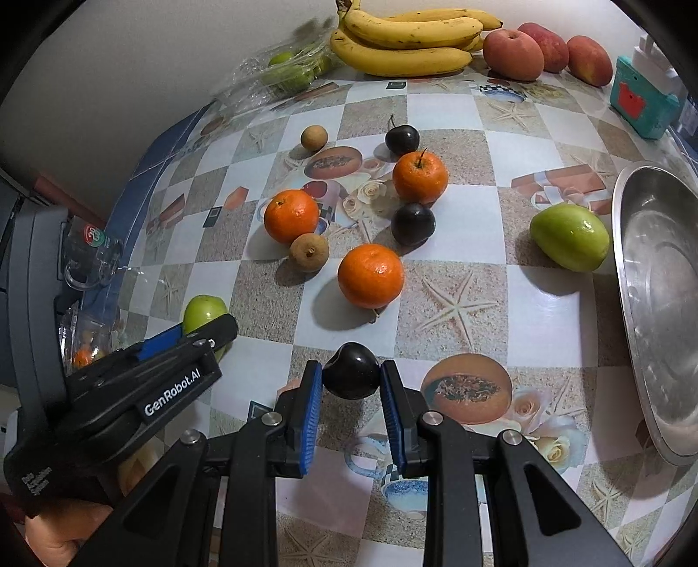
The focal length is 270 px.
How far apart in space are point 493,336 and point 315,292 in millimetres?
117

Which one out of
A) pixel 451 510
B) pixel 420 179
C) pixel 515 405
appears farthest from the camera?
pixel 420 179

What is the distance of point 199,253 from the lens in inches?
9.26

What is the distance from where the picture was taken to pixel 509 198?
0.153 m

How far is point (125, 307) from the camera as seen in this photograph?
0.269 metres

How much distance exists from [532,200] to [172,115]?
0.711 m

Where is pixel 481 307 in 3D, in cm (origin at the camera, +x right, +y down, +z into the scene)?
(7.8, 0.5, 14.3)

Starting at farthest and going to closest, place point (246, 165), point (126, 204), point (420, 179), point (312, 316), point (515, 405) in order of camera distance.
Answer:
point (126, 204)
point (246, 165)
point (312, 316)
point (420, 179)
point (515, 405)

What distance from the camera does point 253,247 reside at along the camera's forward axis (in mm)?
211

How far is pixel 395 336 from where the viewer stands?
154 millimetres

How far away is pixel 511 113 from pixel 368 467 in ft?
1.007

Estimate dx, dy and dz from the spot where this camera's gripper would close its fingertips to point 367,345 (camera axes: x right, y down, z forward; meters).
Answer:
(0.011, -0.009, 0.029)

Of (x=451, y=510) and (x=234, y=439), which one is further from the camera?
(x=234, y=439)

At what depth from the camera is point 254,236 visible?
214 mm

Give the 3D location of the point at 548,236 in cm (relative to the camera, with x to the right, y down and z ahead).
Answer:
(11.6, -3.7, 11.9)

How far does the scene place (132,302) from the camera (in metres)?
0.265

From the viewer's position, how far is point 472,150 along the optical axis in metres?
0.170

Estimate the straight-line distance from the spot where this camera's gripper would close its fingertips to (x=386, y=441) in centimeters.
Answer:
5.0

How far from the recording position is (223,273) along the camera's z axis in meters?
0.215

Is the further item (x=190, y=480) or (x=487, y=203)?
(x=487, y=203)

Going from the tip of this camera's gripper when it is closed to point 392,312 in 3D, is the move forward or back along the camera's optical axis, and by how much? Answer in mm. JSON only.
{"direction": "forward", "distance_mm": 30}

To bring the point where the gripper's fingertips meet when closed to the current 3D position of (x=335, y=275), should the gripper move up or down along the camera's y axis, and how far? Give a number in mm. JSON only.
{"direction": "up", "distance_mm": 53}

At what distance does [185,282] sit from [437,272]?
0.230 meters

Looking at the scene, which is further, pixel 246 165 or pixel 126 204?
pixel 126 204

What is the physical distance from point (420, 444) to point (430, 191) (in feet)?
0.464

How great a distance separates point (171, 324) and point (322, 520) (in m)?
0.219

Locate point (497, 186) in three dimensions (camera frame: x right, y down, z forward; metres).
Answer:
(0.107, -0.081, 0.158)
